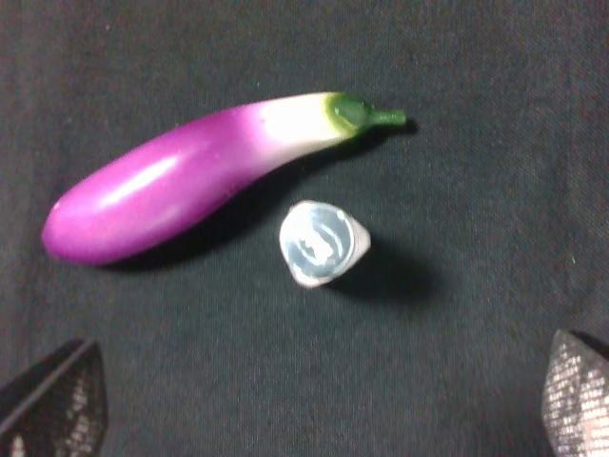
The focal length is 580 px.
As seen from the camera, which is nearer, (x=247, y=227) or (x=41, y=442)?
(x=41, y=442)

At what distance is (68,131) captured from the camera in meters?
0.34

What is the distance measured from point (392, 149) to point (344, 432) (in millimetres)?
154

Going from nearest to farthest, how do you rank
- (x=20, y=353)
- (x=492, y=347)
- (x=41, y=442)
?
(x=41, y=442), (x=492, y=347), (x=20, y=353)

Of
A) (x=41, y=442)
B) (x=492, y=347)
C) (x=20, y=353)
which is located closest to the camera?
(x=41, y=442)

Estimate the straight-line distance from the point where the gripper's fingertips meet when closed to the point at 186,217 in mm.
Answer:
183

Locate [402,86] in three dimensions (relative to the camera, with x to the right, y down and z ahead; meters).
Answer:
(0.052, -0.079, 0.318)

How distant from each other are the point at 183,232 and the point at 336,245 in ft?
0.40

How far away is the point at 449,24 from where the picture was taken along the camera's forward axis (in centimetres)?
31.8

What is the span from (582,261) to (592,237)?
0.01 meters

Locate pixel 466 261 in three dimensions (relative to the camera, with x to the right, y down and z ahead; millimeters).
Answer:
(85, 17, 308)

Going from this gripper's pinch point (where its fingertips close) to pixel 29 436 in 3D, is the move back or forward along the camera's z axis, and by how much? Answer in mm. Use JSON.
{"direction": "back", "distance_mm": 23}

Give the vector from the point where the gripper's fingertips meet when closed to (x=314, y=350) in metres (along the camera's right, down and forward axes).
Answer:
(0.002, 0.036, 0.194)

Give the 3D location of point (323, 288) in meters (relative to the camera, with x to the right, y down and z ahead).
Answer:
(0.009, 0.032, 0.315)

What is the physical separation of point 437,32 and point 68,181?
0.731ft

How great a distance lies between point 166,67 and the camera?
0.33 m

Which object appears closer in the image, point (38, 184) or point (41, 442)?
point (41, 442)

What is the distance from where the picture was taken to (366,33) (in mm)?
322

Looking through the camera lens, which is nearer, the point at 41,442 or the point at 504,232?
the point at 41,442

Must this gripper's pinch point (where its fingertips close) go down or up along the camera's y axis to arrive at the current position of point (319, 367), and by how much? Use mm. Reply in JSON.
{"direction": "down", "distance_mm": 44}

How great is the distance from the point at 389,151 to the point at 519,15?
10.0cm

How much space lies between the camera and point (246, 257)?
32.1cm

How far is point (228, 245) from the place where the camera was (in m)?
0.32

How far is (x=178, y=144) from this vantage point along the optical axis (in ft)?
0.93

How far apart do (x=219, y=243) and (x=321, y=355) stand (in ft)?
0.27

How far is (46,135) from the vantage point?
33.8 cm

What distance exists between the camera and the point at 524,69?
31.2 cm
